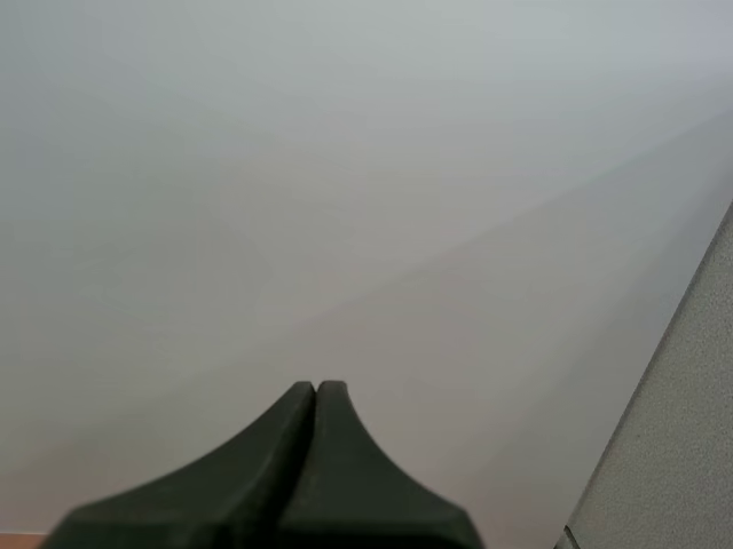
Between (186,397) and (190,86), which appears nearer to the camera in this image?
(190,86)

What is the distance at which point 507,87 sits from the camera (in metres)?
0.359

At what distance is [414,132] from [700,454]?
0.427 metres

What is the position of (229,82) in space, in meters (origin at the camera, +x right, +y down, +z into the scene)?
(-0.107, -0.150, 0.337)

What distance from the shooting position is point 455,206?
0.399 meters

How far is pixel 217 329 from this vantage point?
0.432 meters

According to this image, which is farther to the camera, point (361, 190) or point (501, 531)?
point (501, 531)

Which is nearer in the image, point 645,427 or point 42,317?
point 42,317

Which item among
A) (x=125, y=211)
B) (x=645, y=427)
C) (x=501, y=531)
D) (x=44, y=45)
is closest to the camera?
(x=44, y=45)

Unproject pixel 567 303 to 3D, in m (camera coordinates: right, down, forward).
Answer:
(0.205, 0.026, 0.458)

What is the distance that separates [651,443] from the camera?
1.646ft

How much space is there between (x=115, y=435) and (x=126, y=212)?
262mm

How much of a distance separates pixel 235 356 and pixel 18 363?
0.208m

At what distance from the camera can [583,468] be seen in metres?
0.574

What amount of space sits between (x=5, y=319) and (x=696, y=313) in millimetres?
682

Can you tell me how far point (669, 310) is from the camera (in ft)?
1.561

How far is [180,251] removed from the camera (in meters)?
0.393

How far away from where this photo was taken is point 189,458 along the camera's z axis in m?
0.504

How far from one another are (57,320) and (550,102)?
0.483 metres

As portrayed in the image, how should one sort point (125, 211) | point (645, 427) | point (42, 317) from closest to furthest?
point (125, 211)
point (42, 317)
point (645, 427)

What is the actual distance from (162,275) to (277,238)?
0.365 feet

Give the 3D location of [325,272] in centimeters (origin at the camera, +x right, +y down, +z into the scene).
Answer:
(-4.1, -0.6, 41.6)

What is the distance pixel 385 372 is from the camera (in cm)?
47.4
